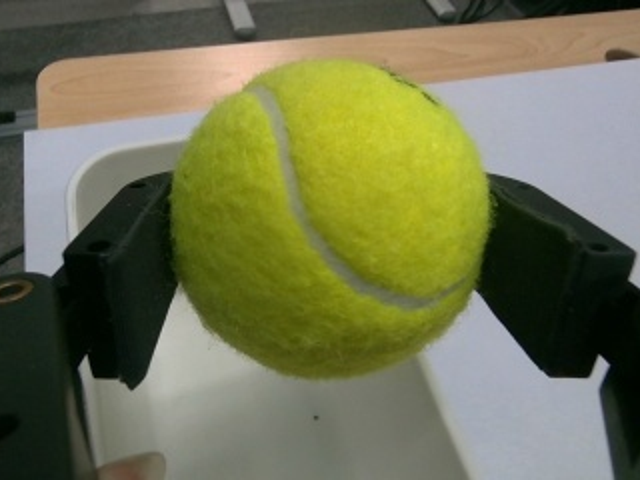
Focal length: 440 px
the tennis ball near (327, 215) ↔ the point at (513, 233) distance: 4.6 cm
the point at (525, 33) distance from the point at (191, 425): 49.4 cm
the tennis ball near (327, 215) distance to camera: 7.2 cm
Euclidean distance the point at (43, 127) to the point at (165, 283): 28.0 cm
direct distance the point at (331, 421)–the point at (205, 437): 5.9 cm
